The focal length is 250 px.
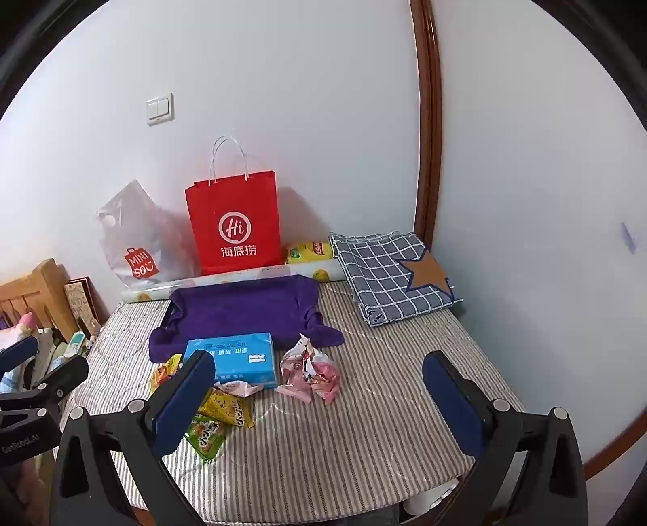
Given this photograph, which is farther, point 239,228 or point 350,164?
point 350,164

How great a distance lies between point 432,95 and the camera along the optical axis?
541 millimetres

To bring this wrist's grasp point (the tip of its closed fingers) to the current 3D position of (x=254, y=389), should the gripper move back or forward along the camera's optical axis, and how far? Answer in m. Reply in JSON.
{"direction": "forward", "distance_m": 0.208}

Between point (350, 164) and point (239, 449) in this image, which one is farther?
point (350, 164)

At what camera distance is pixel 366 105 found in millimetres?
584

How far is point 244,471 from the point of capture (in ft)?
0.834

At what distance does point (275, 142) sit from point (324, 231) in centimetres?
31.3

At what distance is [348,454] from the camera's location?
0.284 metres

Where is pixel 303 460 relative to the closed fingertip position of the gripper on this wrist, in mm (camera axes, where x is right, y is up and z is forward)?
(-24, -208, 147)

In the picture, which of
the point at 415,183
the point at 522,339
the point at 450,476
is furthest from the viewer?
the point at 415,183

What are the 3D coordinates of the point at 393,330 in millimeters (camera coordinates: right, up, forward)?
(155, -104, 499)

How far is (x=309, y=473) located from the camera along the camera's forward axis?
260mm

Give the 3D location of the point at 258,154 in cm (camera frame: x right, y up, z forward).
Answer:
(-17.0, 35.4, 61.6)

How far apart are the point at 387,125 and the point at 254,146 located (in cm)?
39.8

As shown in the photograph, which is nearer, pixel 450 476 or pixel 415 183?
pixel 450 476

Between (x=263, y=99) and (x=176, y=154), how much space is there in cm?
29.1

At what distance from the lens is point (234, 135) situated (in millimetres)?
573

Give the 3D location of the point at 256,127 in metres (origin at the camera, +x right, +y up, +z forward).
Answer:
(-0.172, 0.423, 0.575)

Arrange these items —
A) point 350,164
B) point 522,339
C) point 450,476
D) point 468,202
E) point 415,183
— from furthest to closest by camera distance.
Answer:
point 415,183
point 350,164
point 468,202
point 522,339
point 450,476

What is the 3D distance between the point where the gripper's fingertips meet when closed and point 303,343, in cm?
28.2

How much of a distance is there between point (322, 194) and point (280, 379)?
533 mm

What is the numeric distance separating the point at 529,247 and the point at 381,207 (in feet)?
1.580

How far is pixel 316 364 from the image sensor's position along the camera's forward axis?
0.344 m

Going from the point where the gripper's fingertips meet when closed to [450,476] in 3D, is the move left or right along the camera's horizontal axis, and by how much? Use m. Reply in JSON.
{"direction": "right", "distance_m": 0.182}

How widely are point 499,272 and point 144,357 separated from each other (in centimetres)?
82.9

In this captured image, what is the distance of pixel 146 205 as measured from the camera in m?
0.493

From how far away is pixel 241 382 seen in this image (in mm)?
336
